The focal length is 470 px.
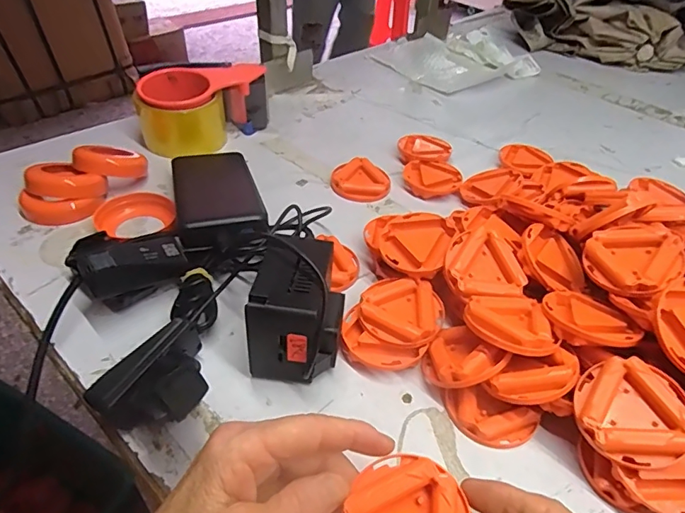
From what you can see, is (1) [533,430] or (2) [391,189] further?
(2) [391,189]

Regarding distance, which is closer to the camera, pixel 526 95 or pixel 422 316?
pixel 422 316

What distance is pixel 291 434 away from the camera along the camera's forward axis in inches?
8.89

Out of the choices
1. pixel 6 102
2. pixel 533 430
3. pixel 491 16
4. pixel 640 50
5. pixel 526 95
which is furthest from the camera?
pixel 6 102

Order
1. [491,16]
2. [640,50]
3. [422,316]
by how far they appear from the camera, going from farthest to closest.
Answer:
[491,16], [640,50], [422,316]

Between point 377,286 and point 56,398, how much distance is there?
1.146 metres

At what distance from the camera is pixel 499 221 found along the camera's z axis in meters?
0.411

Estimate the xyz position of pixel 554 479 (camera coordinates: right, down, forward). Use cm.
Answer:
(13.2, 13.9, 28.6)

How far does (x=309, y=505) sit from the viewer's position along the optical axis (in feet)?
0.730

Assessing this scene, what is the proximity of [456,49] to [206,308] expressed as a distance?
2.402 feet

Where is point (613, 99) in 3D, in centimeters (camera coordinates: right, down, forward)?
(44.5, -25.7, 75.7)

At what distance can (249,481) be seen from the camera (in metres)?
0.219

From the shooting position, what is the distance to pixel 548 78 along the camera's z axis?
807 mm

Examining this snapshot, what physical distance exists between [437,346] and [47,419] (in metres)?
1.020

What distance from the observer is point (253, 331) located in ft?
0.974

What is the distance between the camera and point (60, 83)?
2397 mm

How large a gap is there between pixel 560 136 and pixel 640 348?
415 millimetres

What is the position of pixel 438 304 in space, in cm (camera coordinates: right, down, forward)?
(7.4, 3.7, 36.1)

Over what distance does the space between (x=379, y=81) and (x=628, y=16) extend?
0.481 metres

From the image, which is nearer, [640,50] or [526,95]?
[526,95]

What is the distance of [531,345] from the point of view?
288 millimetres

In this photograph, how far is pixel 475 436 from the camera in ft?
0.979

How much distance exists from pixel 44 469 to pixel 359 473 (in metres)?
1.080
